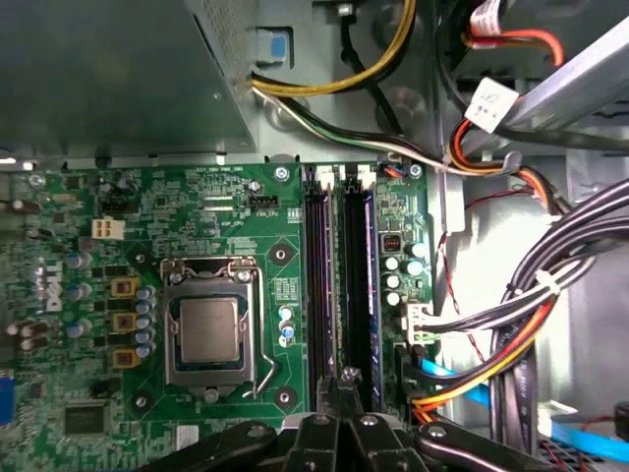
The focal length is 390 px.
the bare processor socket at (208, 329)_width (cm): 3
